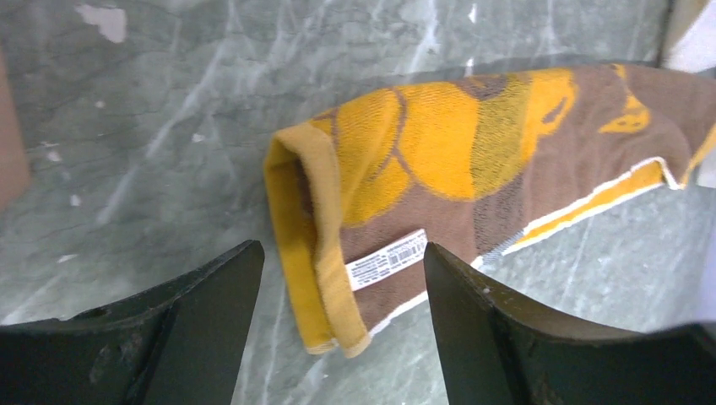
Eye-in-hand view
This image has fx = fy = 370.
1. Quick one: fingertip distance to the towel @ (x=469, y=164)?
109 mm
